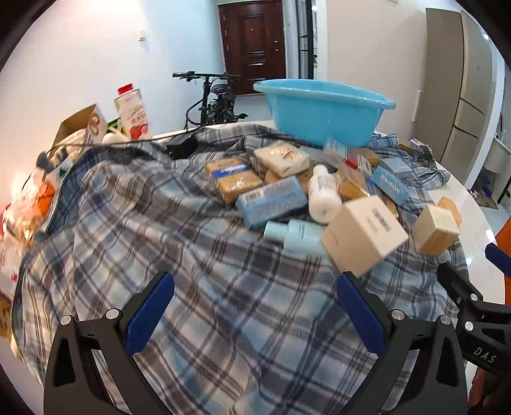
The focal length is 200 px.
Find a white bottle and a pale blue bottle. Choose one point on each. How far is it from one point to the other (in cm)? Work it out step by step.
White bottle: pixel (323, 193), depth ≈ 20.3 cm
Pale blue bottle: pixel (292, 235), depth ≈ 20.1 cm
Offset across the image ≈ 5.6 cm
Depth offset = 20.3 - 20.1 = 0.2 cm
Total distance = √(offset across the image² + depth offset²) = √(5.6² + 0.2²) = 5.6 cm
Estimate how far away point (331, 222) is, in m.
0.18
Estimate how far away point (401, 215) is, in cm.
21.6
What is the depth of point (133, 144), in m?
0.30
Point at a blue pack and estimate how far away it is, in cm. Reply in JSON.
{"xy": [271, 201], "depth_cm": 22.6}
